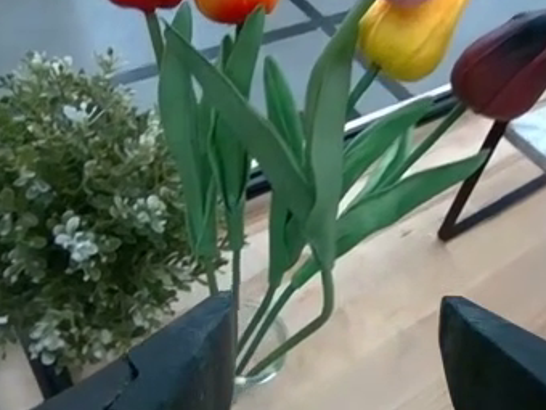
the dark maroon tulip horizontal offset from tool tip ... right by 66mm
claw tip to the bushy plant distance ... 206mm
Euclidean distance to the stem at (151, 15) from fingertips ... 141mm
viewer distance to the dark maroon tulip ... 188mm
